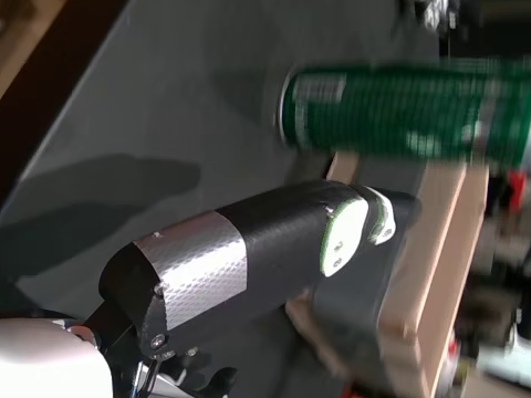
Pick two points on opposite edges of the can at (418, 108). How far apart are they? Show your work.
Actual size ≈ 4.6 cm
Edges: (413, 158), (423, 63)
Apparent size = √((423 - 413)² + (158 - 63)²) = 96 px
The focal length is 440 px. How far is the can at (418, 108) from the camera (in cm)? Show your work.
Distance = focal length · actual size / apparent size = 440 · 4.6 / 96 = 21.1 cm
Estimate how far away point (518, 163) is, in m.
0.20
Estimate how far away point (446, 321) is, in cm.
42.8
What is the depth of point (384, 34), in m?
0.35
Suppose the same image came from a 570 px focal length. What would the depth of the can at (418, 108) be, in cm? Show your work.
Distance = focal length · actual size / apparent size = 570 · 4.6 / 96 = 27.3 cm
